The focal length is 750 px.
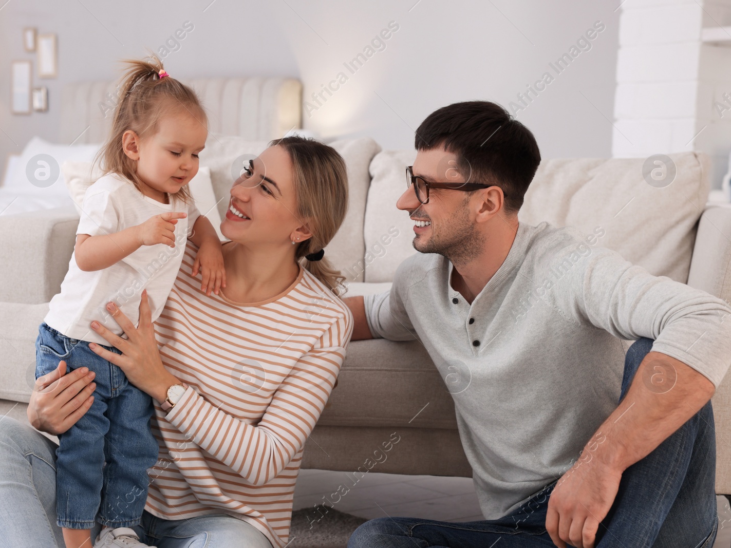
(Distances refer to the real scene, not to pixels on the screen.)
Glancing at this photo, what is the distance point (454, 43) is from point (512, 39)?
0.30 m

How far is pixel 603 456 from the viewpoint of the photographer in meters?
1.04

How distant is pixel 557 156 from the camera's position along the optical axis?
10.4 ft

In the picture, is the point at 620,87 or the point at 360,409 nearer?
the point at 360,409

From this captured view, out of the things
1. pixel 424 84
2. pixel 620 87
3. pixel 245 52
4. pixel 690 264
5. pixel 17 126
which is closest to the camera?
pixel 690 264

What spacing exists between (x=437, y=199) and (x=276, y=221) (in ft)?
0.91

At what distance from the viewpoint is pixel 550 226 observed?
1334 millimetres

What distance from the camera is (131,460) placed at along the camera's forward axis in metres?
1.18

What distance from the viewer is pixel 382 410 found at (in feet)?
5.14

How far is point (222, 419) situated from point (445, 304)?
0.44 meters

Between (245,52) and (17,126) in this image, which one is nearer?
(245,52)

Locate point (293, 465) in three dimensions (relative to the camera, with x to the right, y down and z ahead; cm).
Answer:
(-12, 33, 129)

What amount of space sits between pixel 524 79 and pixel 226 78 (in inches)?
75.7

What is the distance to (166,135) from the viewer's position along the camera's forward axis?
3.86 ft

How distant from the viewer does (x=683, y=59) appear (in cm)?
279

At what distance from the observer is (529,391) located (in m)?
1.23

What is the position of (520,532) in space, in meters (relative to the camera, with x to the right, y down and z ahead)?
(0.25, 0.42, 1.22)

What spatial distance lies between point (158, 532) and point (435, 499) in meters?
0.90

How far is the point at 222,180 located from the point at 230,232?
100 centimetres

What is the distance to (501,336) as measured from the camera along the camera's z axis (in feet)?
4.14

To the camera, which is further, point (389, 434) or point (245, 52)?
point (245, 52)

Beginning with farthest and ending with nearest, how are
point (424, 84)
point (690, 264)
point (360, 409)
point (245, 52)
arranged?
point (245, 52) → point (424, 84) → point (690, 264) → point (360, 409)

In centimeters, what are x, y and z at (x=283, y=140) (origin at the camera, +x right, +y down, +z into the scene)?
(-15, -24, 133)
